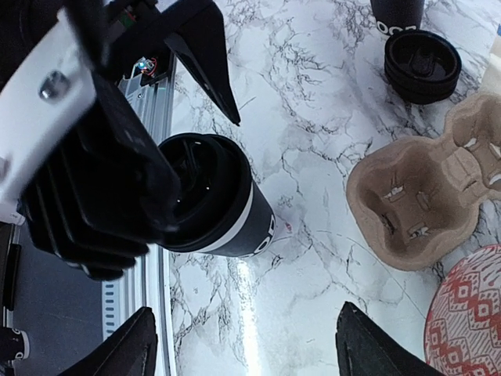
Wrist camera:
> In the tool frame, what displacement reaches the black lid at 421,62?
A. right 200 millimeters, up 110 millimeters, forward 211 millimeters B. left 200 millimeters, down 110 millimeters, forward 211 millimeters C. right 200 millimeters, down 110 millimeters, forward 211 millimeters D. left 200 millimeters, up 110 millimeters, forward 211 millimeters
A. right 200 millimeters, up 110 millimeters, forward 211 millimeters
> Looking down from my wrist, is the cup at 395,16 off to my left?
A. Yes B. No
B. No
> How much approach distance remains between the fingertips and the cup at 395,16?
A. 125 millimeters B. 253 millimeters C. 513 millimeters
B. 253 millimeters
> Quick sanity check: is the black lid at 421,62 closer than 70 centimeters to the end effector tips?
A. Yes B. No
A. Yes
